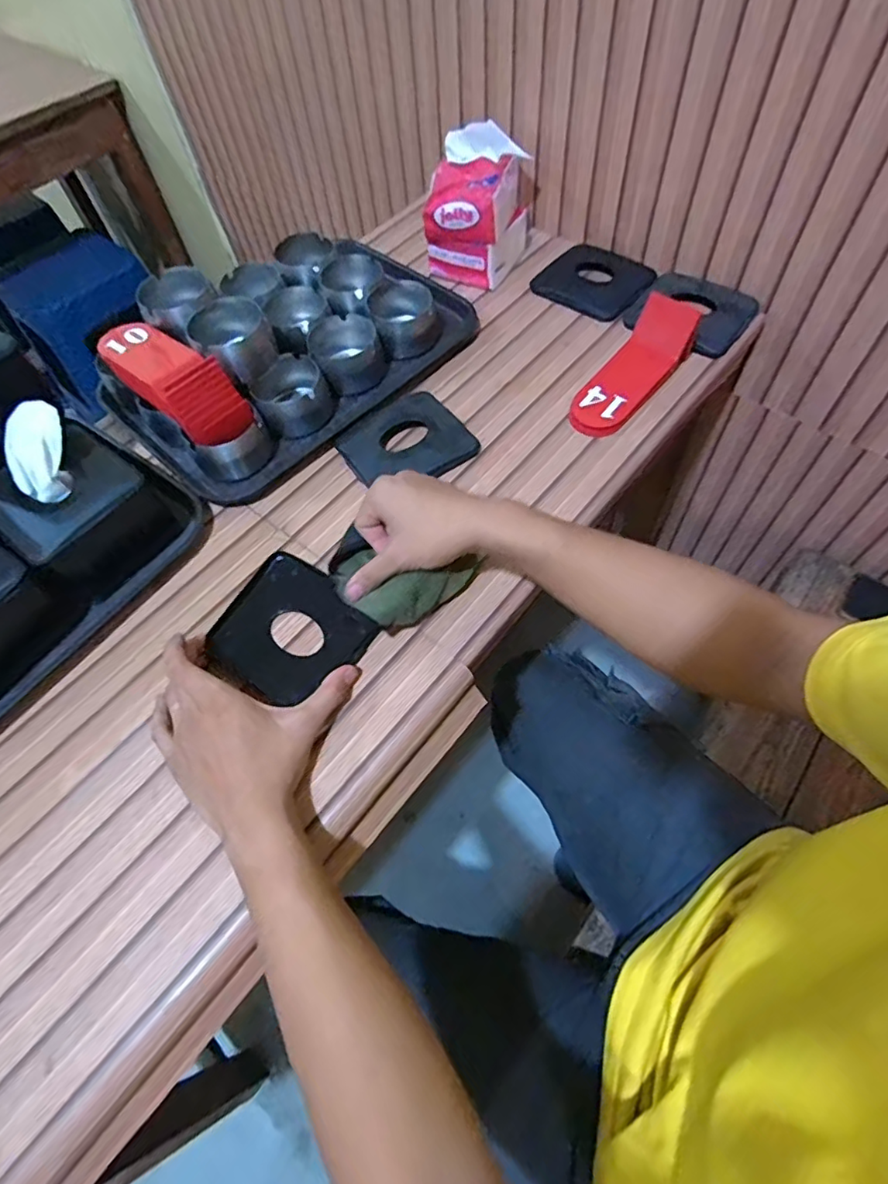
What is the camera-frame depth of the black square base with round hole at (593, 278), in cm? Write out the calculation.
Edge pixels: (530, 287), (656, 273)
Physical size across the line of sight: about 16.0 cm
Size in the image = sqrt((656 - 530)^2 + (287 - 273)^2) = 127 px
Focal length: about 570 px
Depth = focal length * physical size / size in the image = 570 * 16.0 / 127 = 71.8 cm
